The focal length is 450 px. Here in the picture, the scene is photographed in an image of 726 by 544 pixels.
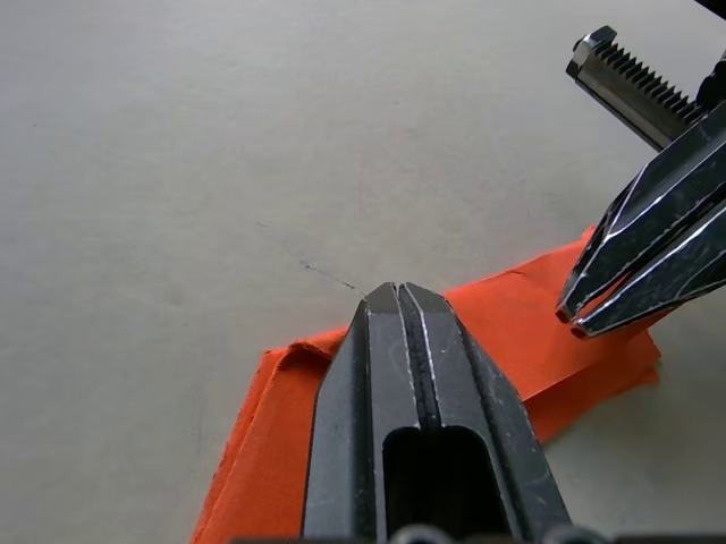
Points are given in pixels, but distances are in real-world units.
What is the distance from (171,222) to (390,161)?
0.07 metres

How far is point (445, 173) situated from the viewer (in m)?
0.15

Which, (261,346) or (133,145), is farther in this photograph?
(133,145)

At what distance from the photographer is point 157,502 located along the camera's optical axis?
7.6 cm

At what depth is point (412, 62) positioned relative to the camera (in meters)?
0.18

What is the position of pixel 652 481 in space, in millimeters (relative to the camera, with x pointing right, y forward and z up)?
(72, 110, -53)

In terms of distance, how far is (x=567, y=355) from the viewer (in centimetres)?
11.3

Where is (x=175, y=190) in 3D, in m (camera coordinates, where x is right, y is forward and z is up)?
(-0.047, 0.112, 0.020)

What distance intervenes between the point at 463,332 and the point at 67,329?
0.251ft

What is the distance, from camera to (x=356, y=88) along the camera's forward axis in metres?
0.16

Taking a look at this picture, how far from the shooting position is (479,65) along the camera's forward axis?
20.0 cm

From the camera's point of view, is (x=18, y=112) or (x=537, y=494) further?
(x=18, y=112)

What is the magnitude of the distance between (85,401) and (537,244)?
0.421 feet

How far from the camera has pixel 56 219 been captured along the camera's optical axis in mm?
100

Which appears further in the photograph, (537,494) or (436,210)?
(436,210)

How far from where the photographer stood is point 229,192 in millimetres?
117

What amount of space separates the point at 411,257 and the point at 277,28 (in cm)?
10.4

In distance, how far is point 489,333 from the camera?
0.361 feet

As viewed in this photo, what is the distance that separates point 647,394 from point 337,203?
0.332 ft

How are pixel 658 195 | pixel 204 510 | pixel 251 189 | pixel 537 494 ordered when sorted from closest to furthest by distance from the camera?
1. pixel 537 494
2. pixel 204 510
3. pixel 658 195
4. pixel 251 189

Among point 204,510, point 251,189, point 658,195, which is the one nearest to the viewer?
point 204,510

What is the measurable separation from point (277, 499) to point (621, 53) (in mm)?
158

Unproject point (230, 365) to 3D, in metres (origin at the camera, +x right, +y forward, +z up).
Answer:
(-0.027, 0.092, -0.020)
